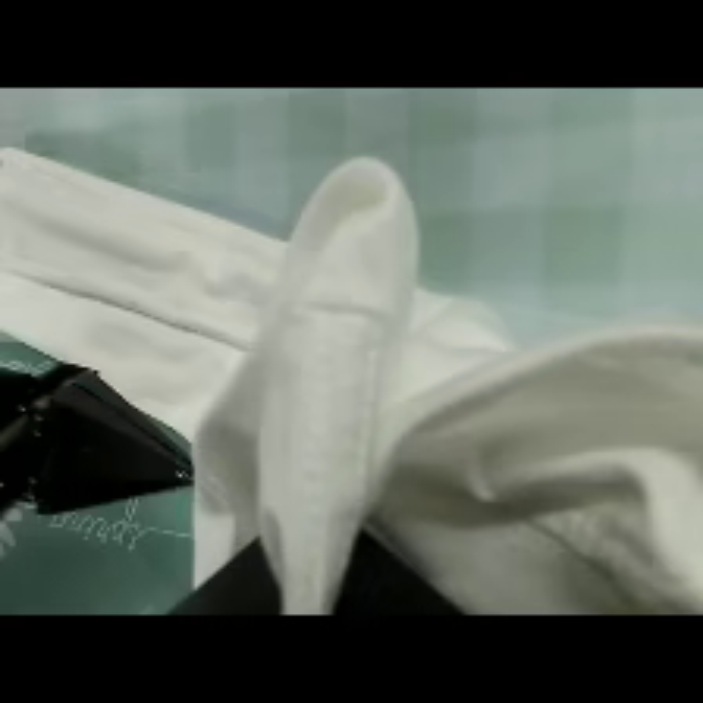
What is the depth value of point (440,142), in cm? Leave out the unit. 40.5
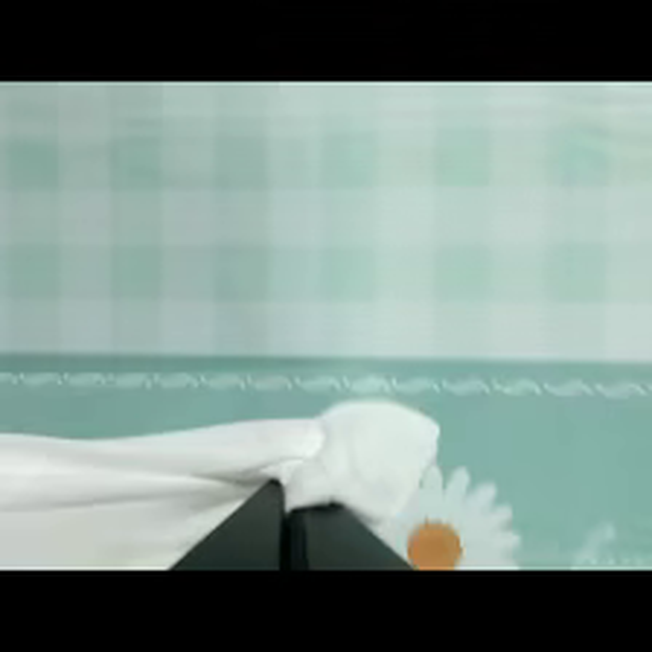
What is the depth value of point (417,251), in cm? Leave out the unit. 49.8
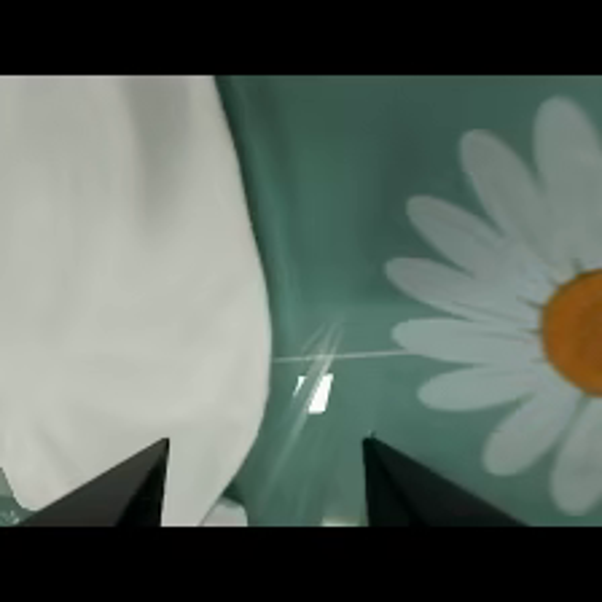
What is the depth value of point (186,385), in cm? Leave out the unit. 27.5
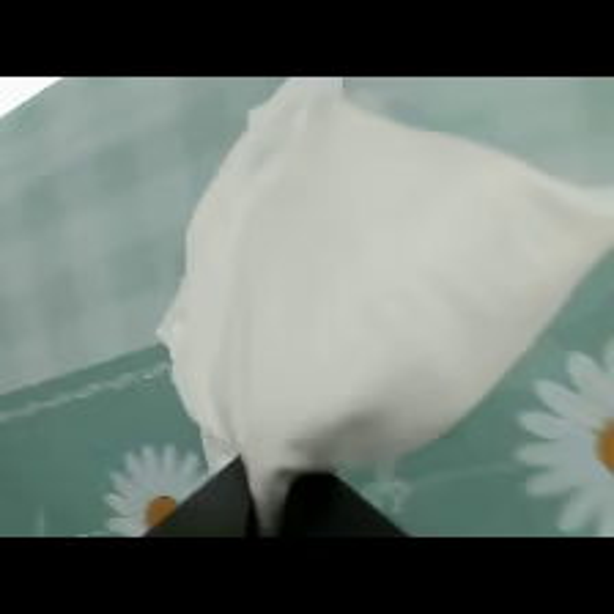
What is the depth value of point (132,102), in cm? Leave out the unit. 46.5
